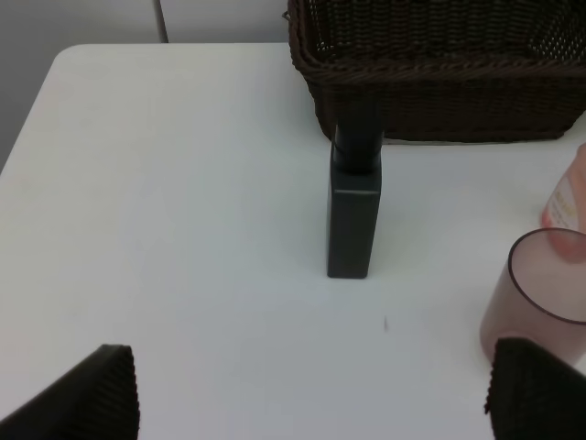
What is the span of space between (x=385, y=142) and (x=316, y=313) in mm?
205

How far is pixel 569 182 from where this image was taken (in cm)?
43.0

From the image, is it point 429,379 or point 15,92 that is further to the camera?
point 15,92

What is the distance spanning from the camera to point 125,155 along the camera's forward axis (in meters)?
0.546

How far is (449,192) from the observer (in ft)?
1.657

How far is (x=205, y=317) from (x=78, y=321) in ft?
0.317

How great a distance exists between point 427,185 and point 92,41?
43.9 centimetres

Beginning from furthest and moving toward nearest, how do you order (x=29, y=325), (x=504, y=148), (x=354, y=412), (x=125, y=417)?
(x=504, y=148)
(x=29, y=325)
(x=354, y=412)
(x=125, y=417)

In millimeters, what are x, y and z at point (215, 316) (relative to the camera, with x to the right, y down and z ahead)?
(-59, 76, 427)

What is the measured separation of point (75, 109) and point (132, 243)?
0.202m

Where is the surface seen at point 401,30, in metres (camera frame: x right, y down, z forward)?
(0.121, -0.206, 0.619)

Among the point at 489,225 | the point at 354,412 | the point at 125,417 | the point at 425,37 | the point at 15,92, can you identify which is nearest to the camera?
the point at 125,417

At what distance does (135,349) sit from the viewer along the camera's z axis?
1.348ft

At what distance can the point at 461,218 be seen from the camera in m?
0.485

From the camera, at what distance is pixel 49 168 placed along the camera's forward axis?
536 millimetres

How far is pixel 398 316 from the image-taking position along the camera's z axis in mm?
424

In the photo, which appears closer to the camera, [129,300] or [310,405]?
[310,405]

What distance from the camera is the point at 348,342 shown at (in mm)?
411

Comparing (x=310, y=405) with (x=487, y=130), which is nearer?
(x=310, y=405)

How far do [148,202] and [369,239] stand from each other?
0.216m

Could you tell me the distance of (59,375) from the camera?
15.76 inches

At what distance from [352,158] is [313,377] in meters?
0.157

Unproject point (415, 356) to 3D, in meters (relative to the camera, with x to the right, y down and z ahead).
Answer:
(0.089, 0.100, 0.404)
